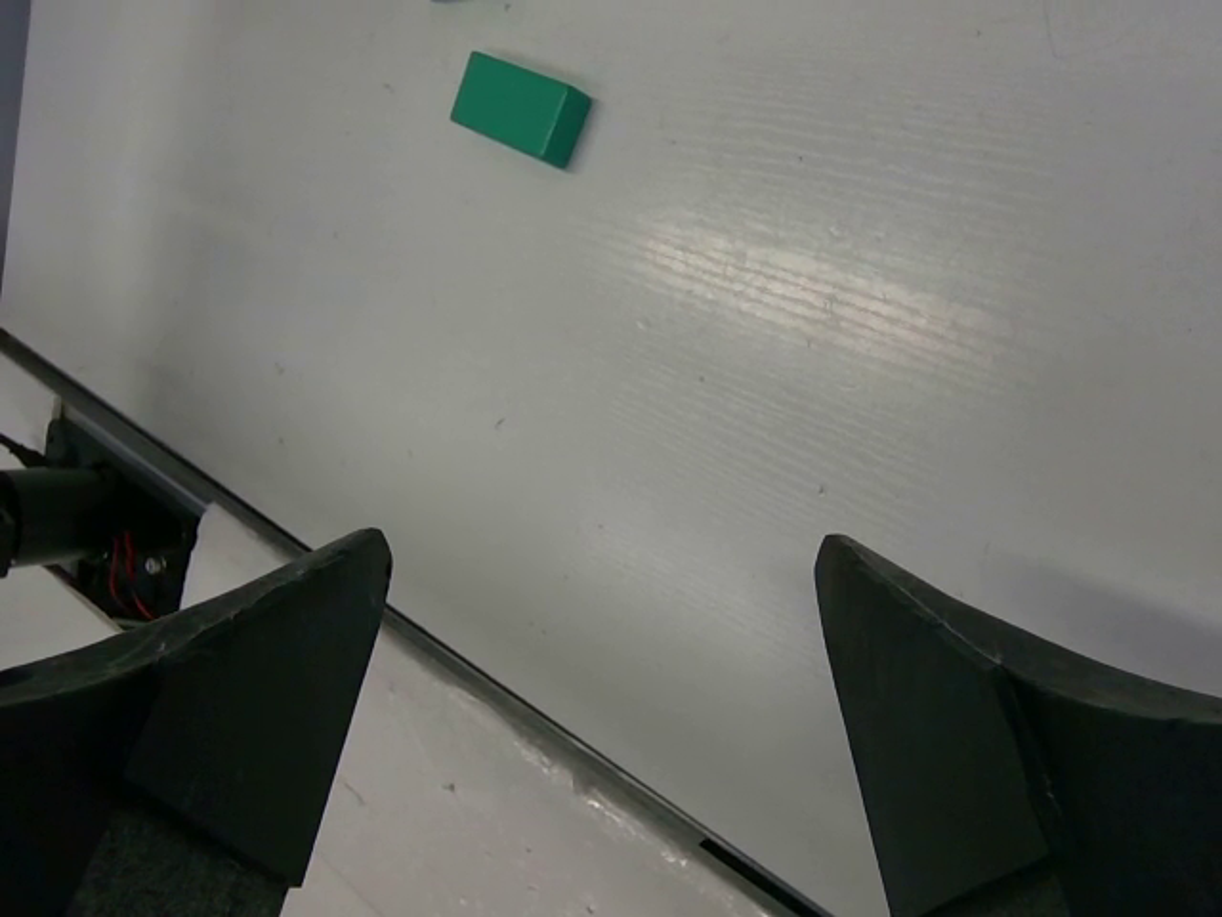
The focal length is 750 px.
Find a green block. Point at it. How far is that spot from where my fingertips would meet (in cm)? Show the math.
Where the fingertips would meet: at (598, 549), depth ≈ 14.9 cm
Green block: at (531, 113), depth ≈ 29.6 cm
Ahead = object depth - fingertip depth = 29.6 - 14.9 = 14.7 cm
Right of the fingertips ≈ -3.2 cm
Down from the fingertips ≈ -15.4 cm
Total distance = √(ahead² + right² + down²) = √(14.7² + (-3.2)² + (-15.4)²) = 21.5 cm
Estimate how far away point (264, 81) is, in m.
0.416
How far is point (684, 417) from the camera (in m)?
0.280
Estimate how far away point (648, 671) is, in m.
0.292
